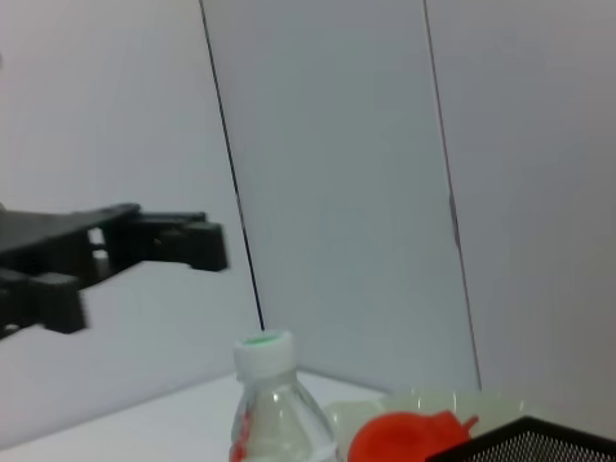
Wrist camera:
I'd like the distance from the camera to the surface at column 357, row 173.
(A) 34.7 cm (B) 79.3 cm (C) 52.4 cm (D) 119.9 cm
B
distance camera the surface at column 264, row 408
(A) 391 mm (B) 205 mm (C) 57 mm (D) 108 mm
A
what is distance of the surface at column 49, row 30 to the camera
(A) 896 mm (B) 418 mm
A
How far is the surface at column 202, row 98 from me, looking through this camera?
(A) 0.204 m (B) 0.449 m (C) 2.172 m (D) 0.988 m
D
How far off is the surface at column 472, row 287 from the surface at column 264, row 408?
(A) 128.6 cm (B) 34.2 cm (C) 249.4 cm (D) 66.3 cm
B
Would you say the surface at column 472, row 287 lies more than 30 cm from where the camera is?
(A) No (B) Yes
B
